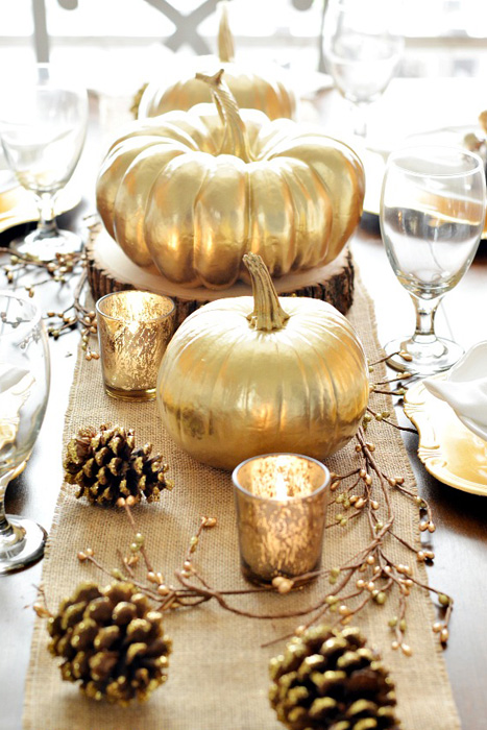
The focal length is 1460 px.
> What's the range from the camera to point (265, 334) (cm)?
Somewhere near 103.3 cm.
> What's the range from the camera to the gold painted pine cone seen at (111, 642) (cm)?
Somewhere near 82.4 cm.
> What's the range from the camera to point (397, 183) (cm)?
Somewhere near 118.3 cm.
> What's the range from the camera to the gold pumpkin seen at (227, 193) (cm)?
Somewhere near 121.3 cm.
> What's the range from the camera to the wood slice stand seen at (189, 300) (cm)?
Somewhere near 126.0 cm.
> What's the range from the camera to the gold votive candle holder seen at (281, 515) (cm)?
Somewhere near 89.4 cm.
